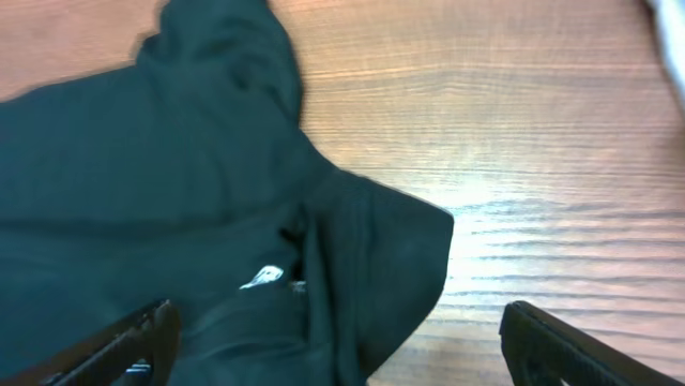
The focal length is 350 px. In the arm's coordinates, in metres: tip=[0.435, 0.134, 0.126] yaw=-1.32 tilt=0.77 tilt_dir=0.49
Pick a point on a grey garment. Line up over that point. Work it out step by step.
Grey garment: at (667, 25)
Where the gripper would land: (386, 312)
Error right in the image: about 0.184 m
Error up in the image: about 0.175 m
Image right, in the arm's axes = (cos(yaw), sin(yaw)) = (cos(-1.32), sin(-1.32)) = (0.248, -0.969)
Image up, in the arm's axes = (-sin(yaw), cos(yaw)) = (0.969, 0.248)
Move = error right * image right + error up * image up = 0.184 * (0.248, -0.969) + 0.175 * (0.969, 0.248) = (0.215, -0.135) m
New position = tip + move = (0.435, 0.134) + (0.215, -0.135) = (0.650, -0.001) m
Distance to move = sqrt(0.215^2 + (-0.135)^2) = 0.254 m
Lined up already (within 0.02 m)? 0.254 >= 0.02, so no
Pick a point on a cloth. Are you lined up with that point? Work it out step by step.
Cloth: at (177, 199)
Where the gripper would land: (386, 312)
Error right in the image: about -0.170 m
Error up in the image: about 0.084 m
Image right, in the arm's axes = (cos(yaw), sin(yaw)) = (cos(-1.32), sin(-1.32)) = (0.248, -0.969)
Image up, in the arm's axes = (-sin(yaw), cos(yaw)) = (0.969, 0.248)
Move = error right * image right + error up * image up = -0.170 * (0.248, -0.969) + 0.084 * (0.969, 0.248) = (0.039, 0.186) m
New position = tip + move = (0.435, 0.134) + (0.039, 0.186) = (0.474, 0.320) m
Distance to move = sqrt(0.039^2 + 0.186^2) = 0.190 m
Lined up (within 0.02 m)? 0.190 >= 0.02, so no
